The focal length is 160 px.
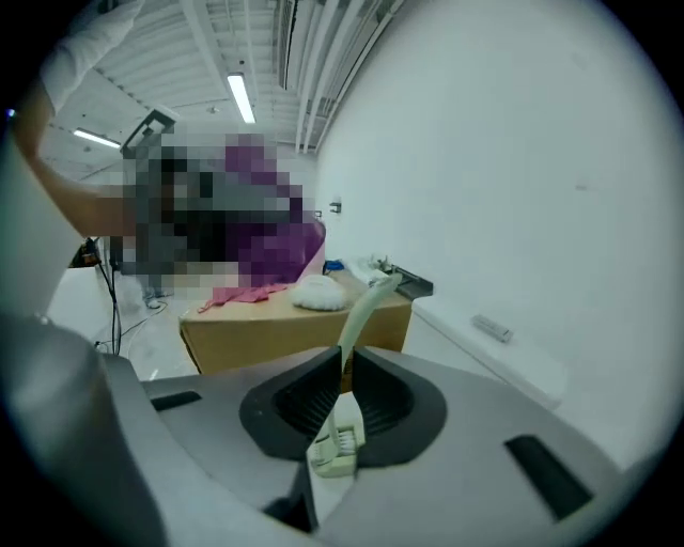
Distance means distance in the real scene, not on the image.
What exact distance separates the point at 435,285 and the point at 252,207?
2.064ft

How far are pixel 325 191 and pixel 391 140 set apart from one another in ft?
5.846

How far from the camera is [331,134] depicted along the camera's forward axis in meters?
2.064

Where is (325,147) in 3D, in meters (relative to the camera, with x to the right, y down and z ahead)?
(-0.328, -2.164, 2.460)

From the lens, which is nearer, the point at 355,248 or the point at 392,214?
the point at 392,214

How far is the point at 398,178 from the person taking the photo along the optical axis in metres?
0.764

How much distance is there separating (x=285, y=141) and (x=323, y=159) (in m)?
1.378

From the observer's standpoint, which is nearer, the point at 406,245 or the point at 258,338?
the point at 258,338

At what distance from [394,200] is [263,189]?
82.6 centimetres

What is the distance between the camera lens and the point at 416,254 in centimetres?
67.4

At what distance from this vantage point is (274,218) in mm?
128

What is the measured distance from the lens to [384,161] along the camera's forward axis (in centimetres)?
86.9

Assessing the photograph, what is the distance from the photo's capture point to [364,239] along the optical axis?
115.2cm

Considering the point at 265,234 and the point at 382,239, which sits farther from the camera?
the point at 382,239

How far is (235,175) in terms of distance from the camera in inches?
4.01

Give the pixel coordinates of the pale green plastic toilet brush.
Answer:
(358, 311)

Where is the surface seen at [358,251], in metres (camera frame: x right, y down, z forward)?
(0.117, -0.139, 1.264)

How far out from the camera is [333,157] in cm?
194.8
